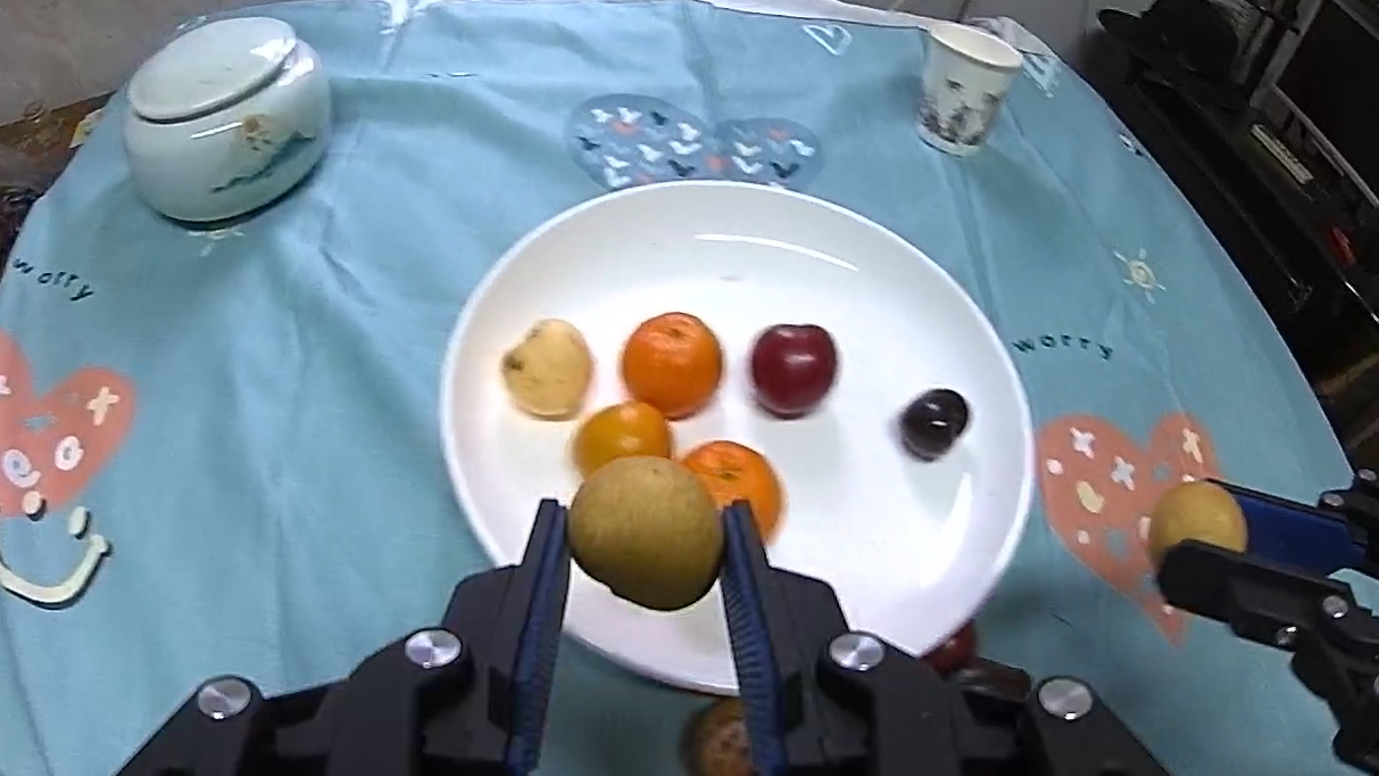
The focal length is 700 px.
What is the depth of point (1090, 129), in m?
0.504
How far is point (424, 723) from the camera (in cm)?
6.9
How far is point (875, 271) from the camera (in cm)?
34.6
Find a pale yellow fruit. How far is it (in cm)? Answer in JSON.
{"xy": [546, 366], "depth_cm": 27.4}
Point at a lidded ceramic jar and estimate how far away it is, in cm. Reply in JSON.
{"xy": [227, 131], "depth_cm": 31.3}
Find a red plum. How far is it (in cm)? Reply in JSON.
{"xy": [792, 366], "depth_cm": 28.4}
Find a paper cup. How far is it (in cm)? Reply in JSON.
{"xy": [966, 91], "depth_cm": 42.6}
